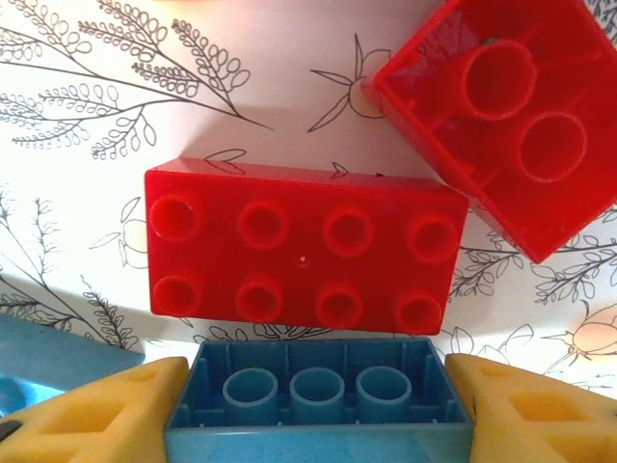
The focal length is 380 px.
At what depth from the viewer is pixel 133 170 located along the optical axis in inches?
3.53

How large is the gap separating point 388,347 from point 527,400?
1.31 inches

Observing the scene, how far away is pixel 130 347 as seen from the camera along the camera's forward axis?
0.345ft

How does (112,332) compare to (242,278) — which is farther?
(112,332)

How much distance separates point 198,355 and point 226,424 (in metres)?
0.018

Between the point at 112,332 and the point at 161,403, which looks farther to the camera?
the point at 112,332

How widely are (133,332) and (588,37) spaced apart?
119 millimetres

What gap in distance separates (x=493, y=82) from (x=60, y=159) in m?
0.095

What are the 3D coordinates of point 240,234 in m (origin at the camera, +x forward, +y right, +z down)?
(0.073, -0.014, 0.001)

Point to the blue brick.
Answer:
[318, 395]

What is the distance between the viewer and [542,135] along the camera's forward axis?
6.7 centimetres

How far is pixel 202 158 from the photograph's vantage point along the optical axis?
89mm

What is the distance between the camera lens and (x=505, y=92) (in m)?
0.064

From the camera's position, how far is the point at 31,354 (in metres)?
0.094

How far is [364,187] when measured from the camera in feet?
0.238

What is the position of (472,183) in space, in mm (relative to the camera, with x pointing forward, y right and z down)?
(69, 30, -9)

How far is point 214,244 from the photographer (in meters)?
0.075

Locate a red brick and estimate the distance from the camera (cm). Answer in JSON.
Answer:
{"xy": [304, 256], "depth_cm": 7.5}

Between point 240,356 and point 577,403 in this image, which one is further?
point 240,356
